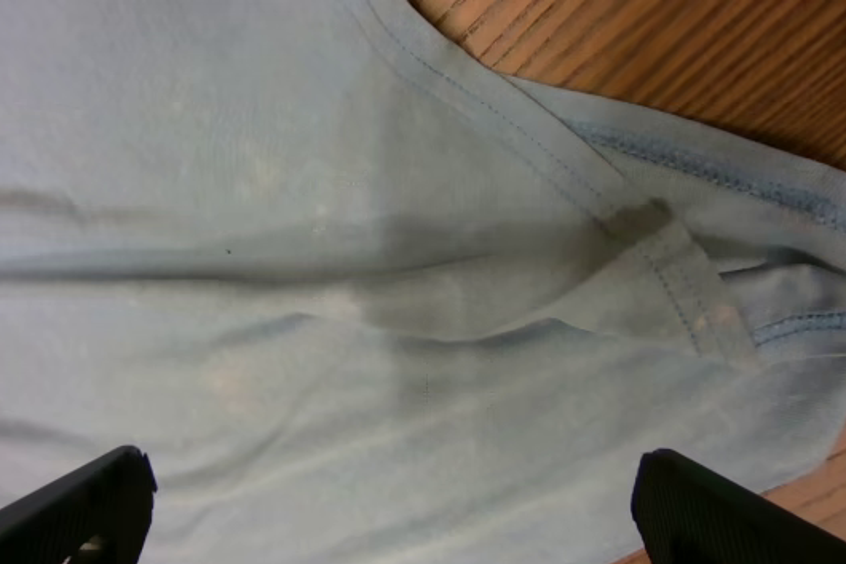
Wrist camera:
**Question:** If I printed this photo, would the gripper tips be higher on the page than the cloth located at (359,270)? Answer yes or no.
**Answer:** No

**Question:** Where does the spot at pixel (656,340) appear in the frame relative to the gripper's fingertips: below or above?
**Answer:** Above

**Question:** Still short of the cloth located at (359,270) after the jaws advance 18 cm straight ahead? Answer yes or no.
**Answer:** No

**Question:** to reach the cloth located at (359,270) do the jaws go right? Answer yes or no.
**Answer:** No

